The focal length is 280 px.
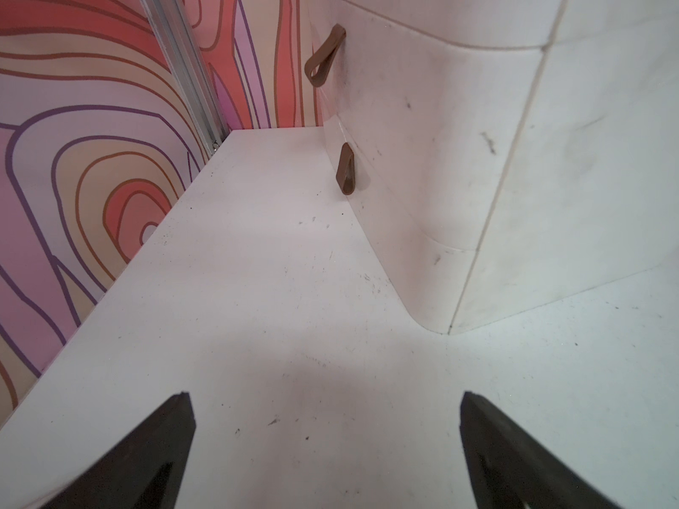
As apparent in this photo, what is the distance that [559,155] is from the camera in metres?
0.112

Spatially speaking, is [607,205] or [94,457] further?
[94,457]

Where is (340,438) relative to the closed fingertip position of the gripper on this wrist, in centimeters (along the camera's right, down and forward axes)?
(0.6, 4.7, 6.5)

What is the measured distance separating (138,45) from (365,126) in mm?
335

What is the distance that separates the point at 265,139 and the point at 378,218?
0.262 m

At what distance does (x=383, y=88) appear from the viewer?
14.3 centimetres

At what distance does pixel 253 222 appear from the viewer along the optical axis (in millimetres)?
286

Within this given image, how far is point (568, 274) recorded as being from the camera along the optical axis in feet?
0.593

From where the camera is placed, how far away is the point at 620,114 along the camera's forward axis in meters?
0.107

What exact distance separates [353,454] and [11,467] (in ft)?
0.685

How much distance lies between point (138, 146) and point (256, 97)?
0.592 feet

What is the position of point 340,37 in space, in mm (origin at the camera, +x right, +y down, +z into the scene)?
(0, -130, 180)

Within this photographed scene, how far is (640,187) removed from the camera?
0.140m

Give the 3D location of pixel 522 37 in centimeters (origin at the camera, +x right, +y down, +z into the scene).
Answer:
(5.0, -5.6, 8.1)

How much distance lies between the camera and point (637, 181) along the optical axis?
13.6cm

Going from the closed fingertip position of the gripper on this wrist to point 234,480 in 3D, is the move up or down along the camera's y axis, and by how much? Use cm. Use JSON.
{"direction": "down", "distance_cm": 6.5}

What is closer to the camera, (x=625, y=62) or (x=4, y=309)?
(x=625, y=62)

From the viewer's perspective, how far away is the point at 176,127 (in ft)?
1.297

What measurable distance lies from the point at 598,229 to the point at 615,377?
81 mm

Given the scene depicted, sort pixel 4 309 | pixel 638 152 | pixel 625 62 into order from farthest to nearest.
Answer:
1. pixel 4 309
2. pixel 638 152
3. pixel 625 62

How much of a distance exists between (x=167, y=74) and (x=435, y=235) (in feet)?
1.403

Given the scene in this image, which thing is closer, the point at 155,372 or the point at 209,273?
the point at 155,372

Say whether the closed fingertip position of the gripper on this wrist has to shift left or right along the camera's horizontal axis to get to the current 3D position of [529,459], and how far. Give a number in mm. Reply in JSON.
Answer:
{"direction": "right", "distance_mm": 49}

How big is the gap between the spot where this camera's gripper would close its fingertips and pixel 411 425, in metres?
0.089

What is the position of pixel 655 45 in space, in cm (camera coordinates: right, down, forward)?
(9.7, -6.1, 9.3)

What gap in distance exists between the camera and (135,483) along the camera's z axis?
67 mm

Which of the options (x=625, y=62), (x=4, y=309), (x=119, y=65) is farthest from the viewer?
(x=119, y=65)
